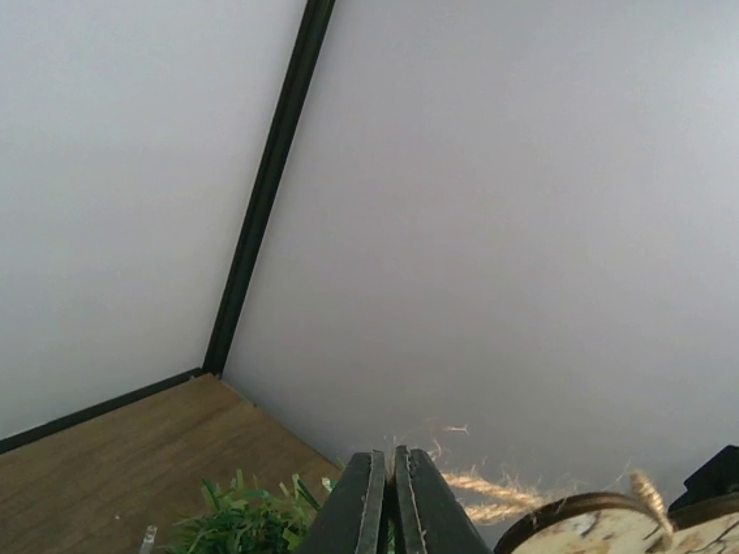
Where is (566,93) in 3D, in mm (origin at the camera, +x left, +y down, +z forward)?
(-250, -233, 643)

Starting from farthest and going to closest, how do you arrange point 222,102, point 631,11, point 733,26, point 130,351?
point 130,351 → point 222,102 → point 631,11 → point 733,26

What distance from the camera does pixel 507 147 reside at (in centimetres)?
68.7

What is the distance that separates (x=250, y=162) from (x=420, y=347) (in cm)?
40.5

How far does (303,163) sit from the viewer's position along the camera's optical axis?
854mm

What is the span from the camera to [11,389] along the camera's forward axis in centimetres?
66.1

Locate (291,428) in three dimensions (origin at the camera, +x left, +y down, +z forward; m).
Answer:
(0.144, 0.279, 0.938)

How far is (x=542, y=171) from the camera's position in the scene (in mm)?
668

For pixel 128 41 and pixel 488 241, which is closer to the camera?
pixel 128 41

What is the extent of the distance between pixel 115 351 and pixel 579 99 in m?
0.747

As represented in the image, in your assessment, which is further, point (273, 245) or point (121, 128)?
point (273, 245)

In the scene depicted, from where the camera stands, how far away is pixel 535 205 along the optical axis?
0.678m

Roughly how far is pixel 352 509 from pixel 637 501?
0.074 m

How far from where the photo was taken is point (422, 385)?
79.4cm

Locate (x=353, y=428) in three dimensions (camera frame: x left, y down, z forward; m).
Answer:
(0.026, 0.259, 0.869)

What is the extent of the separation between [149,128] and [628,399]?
2.325ft

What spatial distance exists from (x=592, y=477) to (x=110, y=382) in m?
0.733

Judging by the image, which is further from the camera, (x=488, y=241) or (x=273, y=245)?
(x=273, y=245)

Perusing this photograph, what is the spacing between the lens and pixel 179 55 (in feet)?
2.120

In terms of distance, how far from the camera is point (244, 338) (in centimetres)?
96.8

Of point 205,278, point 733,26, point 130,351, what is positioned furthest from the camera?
point 205,278

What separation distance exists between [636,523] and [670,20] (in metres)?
0.657

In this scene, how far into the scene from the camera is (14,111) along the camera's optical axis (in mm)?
522
